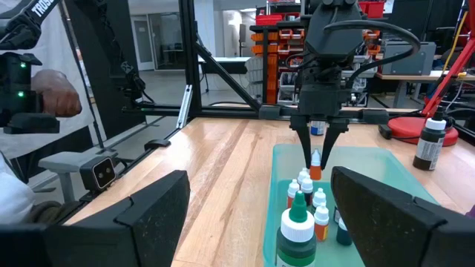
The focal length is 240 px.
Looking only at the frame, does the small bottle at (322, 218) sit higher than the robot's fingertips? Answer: nope
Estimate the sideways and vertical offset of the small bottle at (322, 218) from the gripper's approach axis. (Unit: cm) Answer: right: 9.2 centimetres; down: 14.0 centimetres
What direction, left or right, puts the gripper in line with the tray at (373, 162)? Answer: right
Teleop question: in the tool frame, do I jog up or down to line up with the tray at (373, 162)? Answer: down
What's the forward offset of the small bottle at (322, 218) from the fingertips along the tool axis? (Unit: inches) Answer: 5.5 inches
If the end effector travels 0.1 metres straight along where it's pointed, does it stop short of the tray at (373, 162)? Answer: yep
